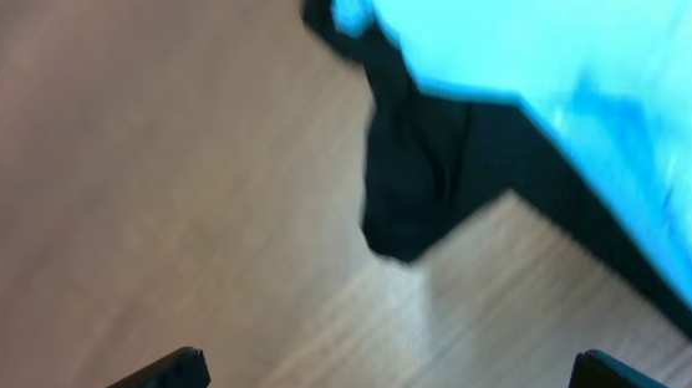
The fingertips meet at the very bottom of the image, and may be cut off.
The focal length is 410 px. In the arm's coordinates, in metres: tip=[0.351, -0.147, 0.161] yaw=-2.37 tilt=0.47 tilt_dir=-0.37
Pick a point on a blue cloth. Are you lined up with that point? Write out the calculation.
Blue cloth: pixel (647, 81)
Where the gripper would land: (443, 276)
Gap right in the image: about 0.114 m
Gap up in the image: about 0.115 m
Image right, in the arm's axes = (cos(yaw), sin(yaw)) = (cos(-2.37), sin(-2.37)) = (-0.717, -0.697)
Image up, in the arm's axes = (-sin(yaw), cos(yaw)) = (0.697, -0.717)
Move = gap right * image right + gap up * image up = 0.114 * (-0.717, -0.697) + 0.115 * (0.697, -0.717) = (-0.002, -0.162) m
New position = tip + move = (0.351, -0.147) + (-0.002, -0.162) = (0.349, -0.309) m
Distance to move = sqrt((-0.002)^2 + (-0.162)^2) = 0.162 m
Lined up (within 0.02 m)? 0.162 >= 0.02, so no
